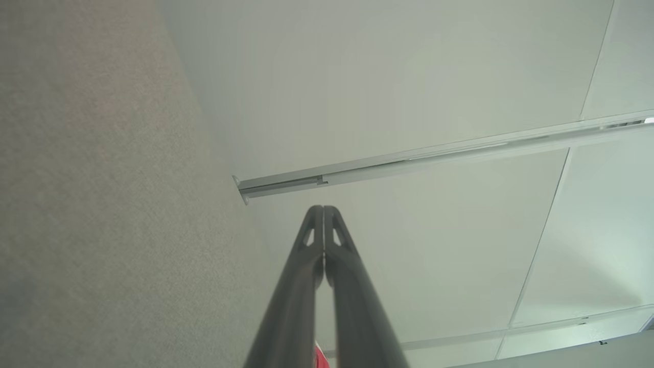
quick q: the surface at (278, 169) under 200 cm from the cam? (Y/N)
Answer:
Y
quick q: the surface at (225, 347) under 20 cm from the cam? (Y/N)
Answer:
N
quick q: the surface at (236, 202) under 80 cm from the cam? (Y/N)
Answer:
Y
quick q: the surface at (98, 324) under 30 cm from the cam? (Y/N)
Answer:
Y
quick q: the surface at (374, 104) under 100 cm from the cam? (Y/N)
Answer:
Y
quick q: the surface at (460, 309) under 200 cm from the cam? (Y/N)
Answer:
Y
